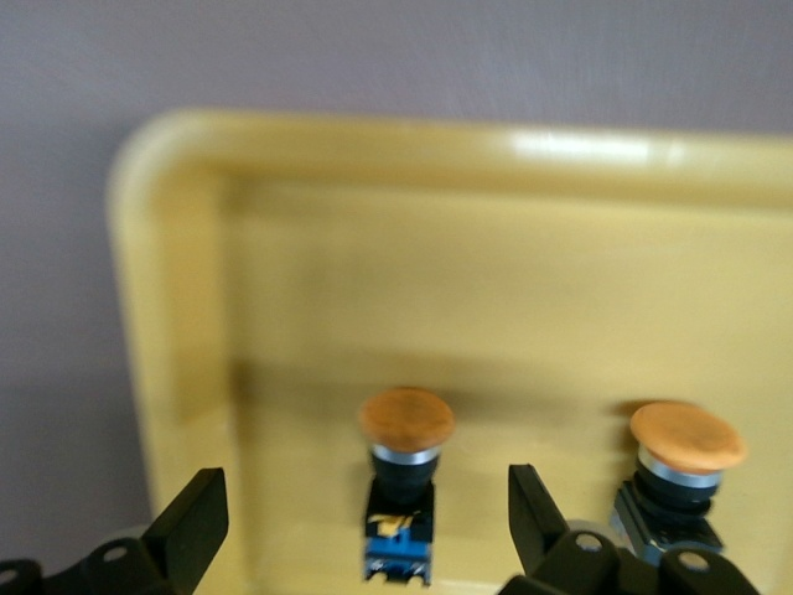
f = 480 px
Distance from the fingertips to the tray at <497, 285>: 8.6 cm.
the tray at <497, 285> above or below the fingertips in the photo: Above.
